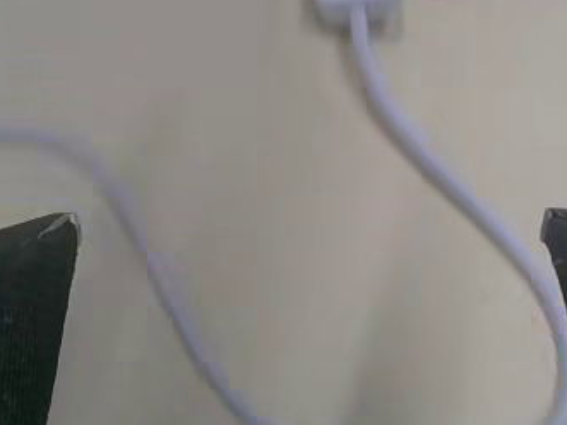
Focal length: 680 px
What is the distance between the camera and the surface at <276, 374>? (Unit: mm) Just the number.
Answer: 172
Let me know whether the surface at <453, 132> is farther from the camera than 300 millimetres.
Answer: Nope.
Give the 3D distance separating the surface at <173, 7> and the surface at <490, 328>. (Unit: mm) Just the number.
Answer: 141
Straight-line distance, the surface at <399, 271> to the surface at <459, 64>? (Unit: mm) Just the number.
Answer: 74
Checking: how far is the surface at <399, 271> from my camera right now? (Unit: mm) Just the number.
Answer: 185
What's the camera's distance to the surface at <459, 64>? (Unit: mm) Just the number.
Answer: 215
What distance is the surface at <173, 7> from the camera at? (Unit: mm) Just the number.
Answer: 222
